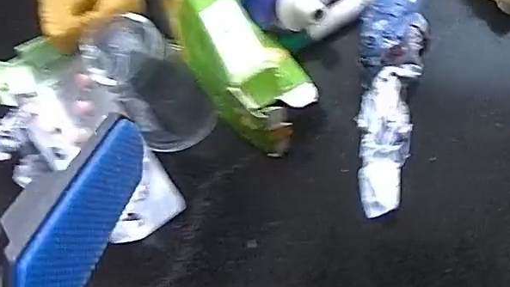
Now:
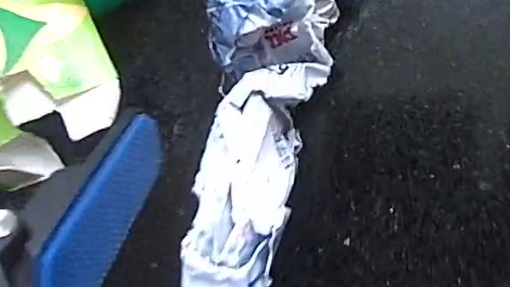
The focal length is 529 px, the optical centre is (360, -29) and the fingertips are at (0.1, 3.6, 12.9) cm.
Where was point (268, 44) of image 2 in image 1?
[393, 55]
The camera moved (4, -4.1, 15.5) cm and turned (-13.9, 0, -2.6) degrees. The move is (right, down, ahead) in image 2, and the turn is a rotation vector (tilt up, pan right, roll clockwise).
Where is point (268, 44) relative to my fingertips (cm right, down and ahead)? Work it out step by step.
In image 1: (393, 55)
Lens distortion: small
Without the rotation = (393, 55) rotated by (13.9, 0, 2.6) degrees = (392, -73)
Parallax in x = 392 - 268 = 124 px
Pixels from centre = 392 - 360 = 32 px
Depth = (focal length · move right - pixels from centre · move ahead) / parallax = (529 · 4 - 32 · 15.5) / 124 = (2116 - 496) / 124 = 1620 / 124 = 13.1 cm
Right of the camera = (x - centre x) · depth / focal length = (268 - 360) · 13.1 / 529 = -2.3 cm
Down from the camera = (y - centre y) · depth / focal length = (44 - (-29)) · 13.1 / 529 = 1.8 cm
Offset = (right, down, depth) - fingertips = (-2.3, 1.8, 13.1) - (0.1, 3.6, 12.9) = (-2.4, -1.8, 0.2) cm
Is that point where the fingertips would close? maybe
